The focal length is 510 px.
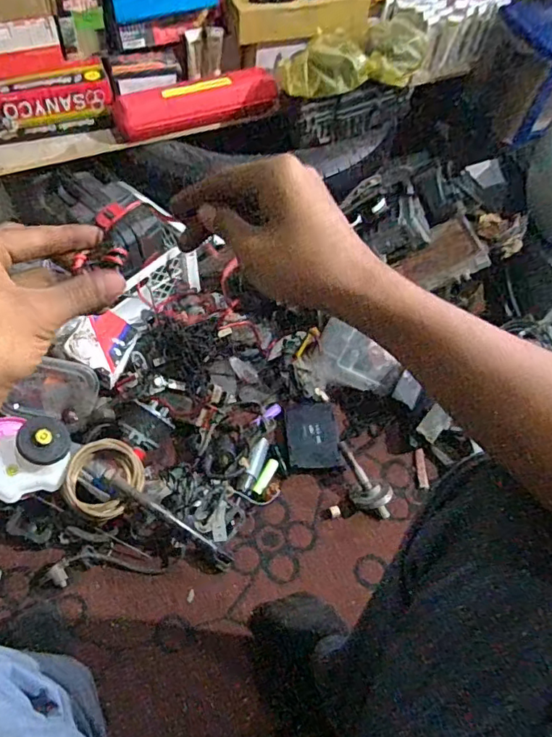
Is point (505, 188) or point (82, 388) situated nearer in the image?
point (82, 388)

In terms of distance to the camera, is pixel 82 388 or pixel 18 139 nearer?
pixel 82 388

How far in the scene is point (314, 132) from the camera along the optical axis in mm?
996

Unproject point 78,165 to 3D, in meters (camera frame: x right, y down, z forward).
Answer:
(-0.363, -0.359, 0.948)

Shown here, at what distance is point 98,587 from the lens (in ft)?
2.291

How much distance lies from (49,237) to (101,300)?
1.97 inches

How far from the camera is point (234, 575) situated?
0.745 m

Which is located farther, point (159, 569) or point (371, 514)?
point (371, 514)

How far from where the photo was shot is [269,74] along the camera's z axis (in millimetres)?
980

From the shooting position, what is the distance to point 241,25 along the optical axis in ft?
3.155

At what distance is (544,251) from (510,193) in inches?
5.39

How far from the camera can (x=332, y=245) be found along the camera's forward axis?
32.6 centimetres

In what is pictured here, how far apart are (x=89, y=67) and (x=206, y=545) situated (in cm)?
80.9

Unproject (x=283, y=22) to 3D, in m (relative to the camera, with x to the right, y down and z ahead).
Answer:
(0.003, -0.570, 0.962)

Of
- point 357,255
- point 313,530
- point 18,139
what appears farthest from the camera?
point 18,139

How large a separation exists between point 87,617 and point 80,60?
3.004 feet

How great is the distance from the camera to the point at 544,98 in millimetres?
1078

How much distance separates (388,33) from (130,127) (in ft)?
1.491

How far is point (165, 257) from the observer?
3.010 ft

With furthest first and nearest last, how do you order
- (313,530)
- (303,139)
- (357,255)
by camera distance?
(303,139), (313,530), (357,255)

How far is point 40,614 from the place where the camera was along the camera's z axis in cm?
66.8

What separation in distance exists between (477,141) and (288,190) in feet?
3.448

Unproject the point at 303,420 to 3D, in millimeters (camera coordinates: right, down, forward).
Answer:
(43, 99, 905)
